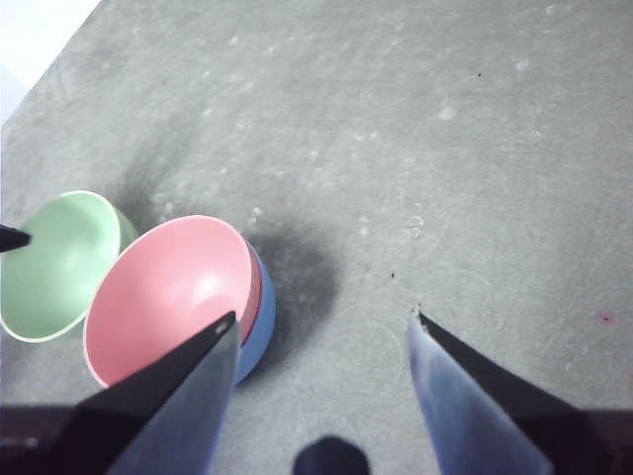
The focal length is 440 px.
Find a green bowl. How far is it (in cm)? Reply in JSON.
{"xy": [51, 276], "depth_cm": 47.6}
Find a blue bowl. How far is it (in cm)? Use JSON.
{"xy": [255, 343], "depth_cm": 33.4}
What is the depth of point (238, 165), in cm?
52.7
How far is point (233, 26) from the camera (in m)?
0.68
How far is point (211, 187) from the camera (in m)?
0.53
